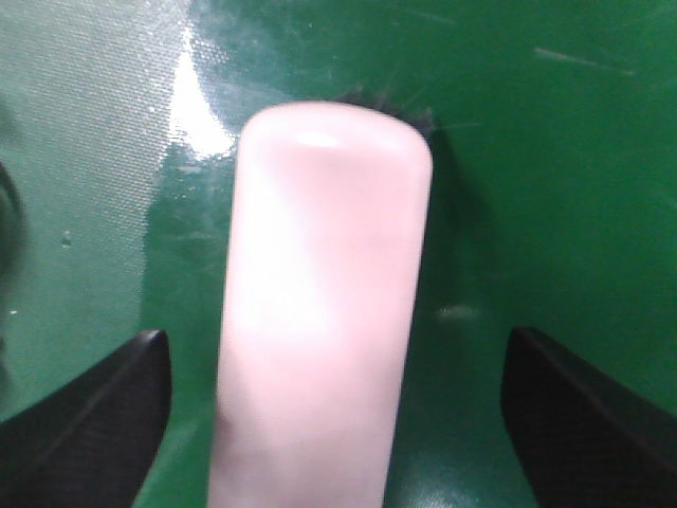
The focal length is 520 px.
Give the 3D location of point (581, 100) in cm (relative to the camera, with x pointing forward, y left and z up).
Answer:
(14.9, -6.8, 3.9)

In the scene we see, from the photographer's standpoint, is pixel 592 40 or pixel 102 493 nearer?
pixel 102 493

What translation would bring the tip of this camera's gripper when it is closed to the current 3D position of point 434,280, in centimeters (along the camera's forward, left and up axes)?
(4.0, -2.9, 1.7)

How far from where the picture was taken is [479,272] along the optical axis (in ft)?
0.521

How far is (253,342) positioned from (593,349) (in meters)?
0.112

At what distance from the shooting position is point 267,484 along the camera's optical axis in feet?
0.351

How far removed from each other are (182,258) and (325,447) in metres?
0.081

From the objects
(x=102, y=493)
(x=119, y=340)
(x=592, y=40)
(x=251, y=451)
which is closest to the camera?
(x=102, y=493)

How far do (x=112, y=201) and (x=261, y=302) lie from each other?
81 mm

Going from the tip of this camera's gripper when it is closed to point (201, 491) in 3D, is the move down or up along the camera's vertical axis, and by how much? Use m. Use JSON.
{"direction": "down", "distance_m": 0.055}

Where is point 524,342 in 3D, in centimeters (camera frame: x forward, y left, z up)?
(11.2, -3.9, -2.2)

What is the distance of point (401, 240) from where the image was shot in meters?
0.099

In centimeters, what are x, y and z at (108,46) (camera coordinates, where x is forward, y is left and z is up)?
(14.9, 6.6, 5.4)

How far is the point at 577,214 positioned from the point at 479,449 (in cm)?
8.1

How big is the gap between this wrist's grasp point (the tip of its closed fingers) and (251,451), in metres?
0.026

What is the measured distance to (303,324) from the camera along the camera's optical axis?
10.0 cm

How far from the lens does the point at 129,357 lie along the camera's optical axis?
10.2 cm

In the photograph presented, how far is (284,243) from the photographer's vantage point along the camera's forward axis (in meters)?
0.098

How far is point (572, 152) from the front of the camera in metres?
0.151

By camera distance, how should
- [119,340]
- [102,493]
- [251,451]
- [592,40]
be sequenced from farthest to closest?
[119,340]
[592,40]
[251,451]
[102,493]

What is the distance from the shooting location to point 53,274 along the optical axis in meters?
0.164

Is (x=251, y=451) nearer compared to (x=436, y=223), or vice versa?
(x=251, y=451)

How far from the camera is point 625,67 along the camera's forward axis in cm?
14.7

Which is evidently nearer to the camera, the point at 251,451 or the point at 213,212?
the point at 251,451

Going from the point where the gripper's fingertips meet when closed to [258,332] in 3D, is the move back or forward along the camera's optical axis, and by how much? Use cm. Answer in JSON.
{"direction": "back", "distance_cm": 1.8}

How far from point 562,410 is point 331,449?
4.4cm

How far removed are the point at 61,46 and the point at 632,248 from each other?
6.88 inches
